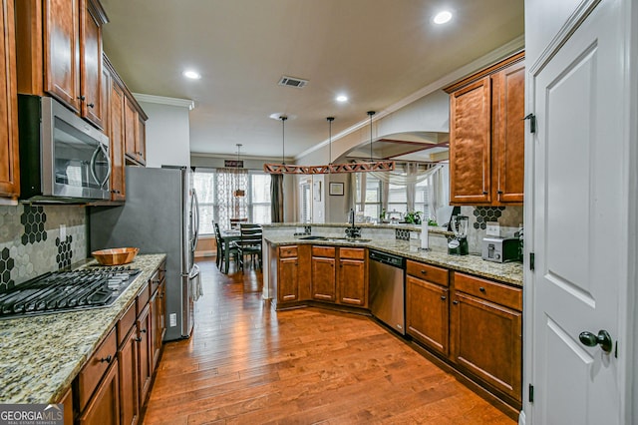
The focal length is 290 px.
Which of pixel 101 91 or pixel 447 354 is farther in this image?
pixel 447 354

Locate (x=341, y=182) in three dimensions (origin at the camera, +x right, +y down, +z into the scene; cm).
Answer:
(53, -71, 689)

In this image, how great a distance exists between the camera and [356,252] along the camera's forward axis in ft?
11.7

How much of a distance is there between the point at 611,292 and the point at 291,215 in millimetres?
8164

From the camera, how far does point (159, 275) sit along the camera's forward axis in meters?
2.49

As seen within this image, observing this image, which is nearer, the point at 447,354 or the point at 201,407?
the point at 201,407

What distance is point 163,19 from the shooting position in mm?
2260

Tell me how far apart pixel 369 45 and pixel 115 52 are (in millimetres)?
2333

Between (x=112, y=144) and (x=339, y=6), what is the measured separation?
78.4 inches

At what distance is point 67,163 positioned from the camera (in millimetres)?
1353

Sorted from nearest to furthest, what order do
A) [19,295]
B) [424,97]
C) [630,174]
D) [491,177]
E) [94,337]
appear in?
[630,174] → [94,337] → [19,295] → [491,177] → [424,97]

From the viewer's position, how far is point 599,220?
0.99 m

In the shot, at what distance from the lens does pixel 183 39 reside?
253 centimetres

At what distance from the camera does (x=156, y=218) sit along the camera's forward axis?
2.76 meters

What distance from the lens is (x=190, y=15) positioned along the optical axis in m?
2.22

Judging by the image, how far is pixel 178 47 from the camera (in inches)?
104

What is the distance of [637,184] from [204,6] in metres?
2.56

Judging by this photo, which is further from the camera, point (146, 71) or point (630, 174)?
point (146, 71)

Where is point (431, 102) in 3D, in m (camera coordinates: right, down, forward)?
(1.36, -1.34, 3.57)

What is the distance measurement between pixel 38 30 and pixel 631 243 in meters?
2.24

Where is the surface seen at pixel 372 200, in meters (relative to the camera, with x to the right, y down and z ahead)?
(1.41, -0.33, 7.79)

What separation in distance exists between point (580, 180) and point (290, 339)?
2634 millimetres

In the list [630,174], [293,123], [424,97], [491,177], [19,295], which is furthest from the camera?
[293,123]
